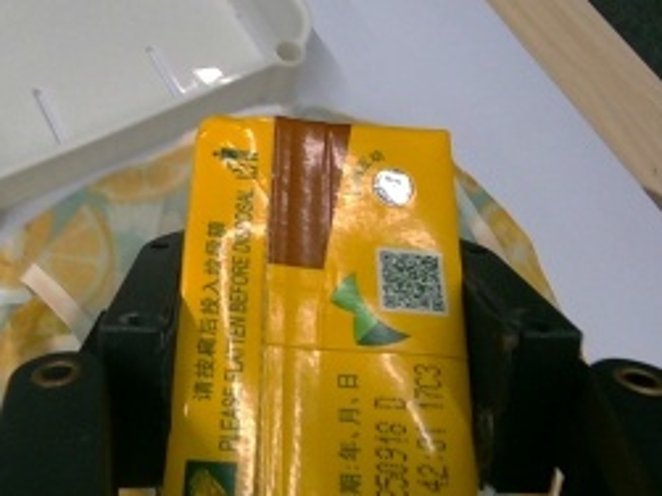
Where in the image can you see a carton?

[317, 325]

